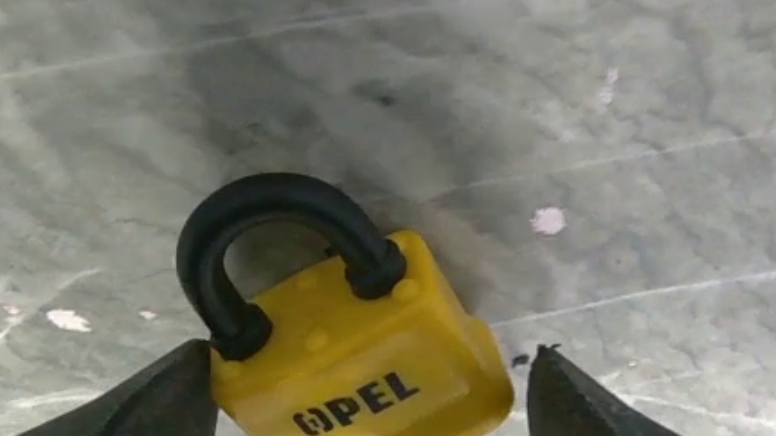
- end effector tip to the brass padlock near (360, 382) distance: 2cm
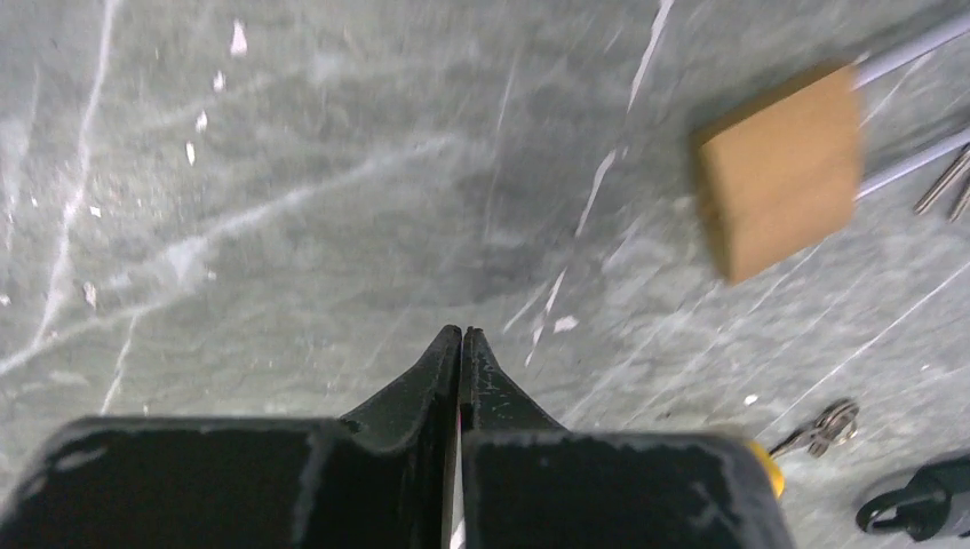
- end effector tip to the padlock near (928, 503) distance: 33cm
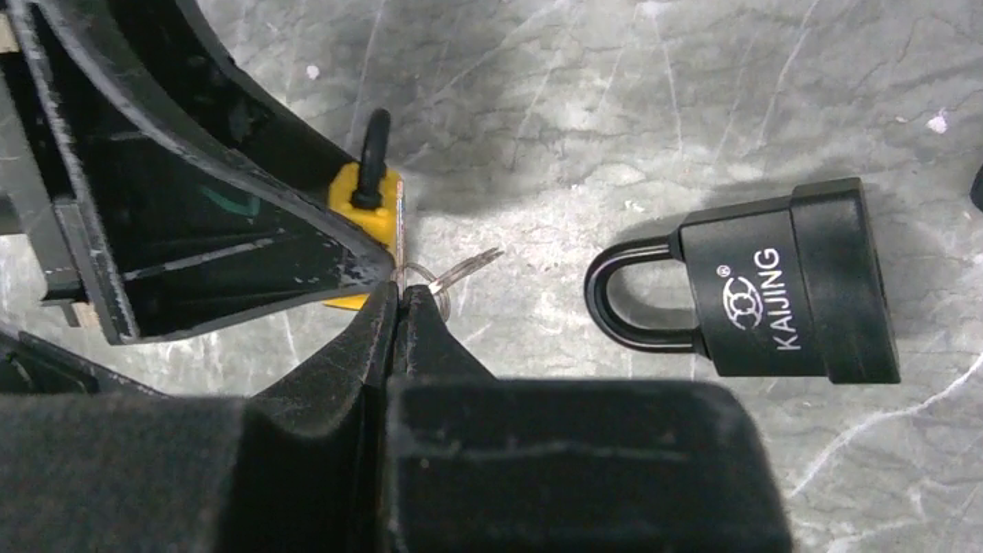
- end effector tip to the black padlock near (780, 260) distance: 11cm
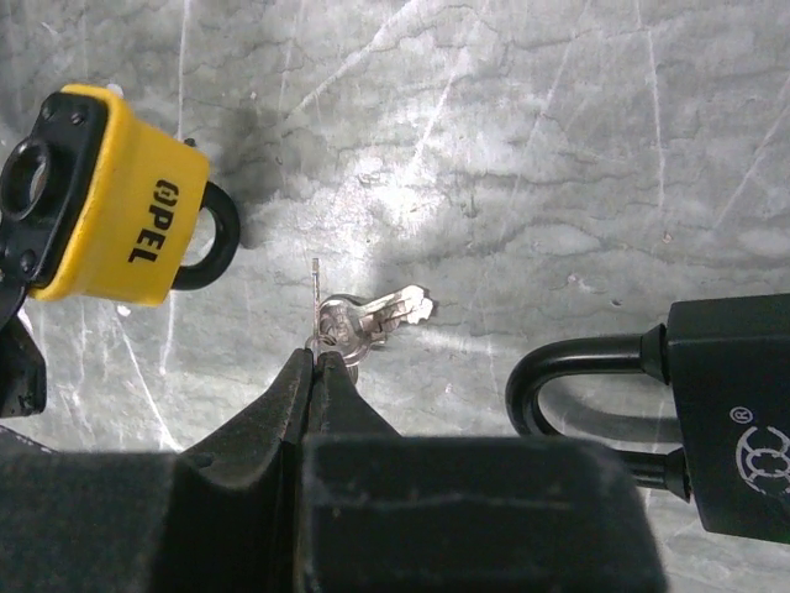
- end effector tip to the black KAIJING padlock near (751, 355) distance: 10cm
